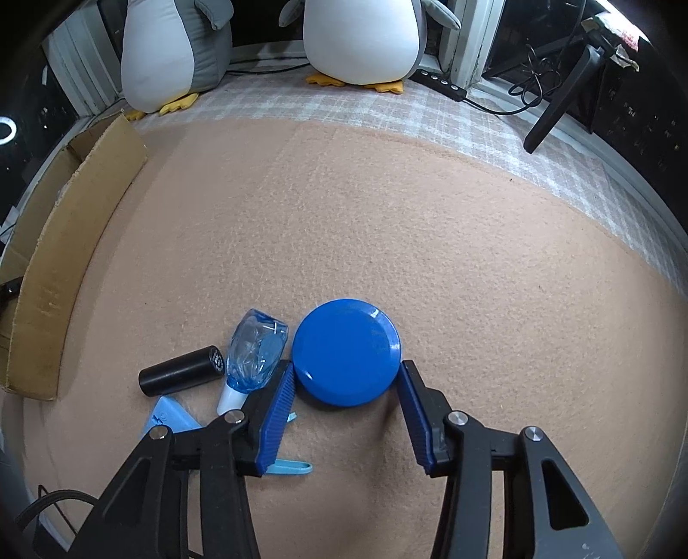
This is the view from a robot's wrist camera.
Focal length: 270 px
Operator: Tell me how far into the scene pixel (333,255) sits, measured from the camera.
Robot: approximately 14.9 centimeters
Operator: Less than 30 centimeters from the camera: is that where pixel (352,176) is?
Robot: yes
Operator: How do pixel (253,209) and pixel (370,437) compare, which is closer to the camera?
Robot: pixel (370,437)
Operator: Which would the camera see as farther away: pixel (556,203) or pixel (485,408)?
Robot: pixel (556,203)
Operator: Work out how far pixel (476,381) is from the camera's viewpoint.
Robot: approximately 12.5 centimeters
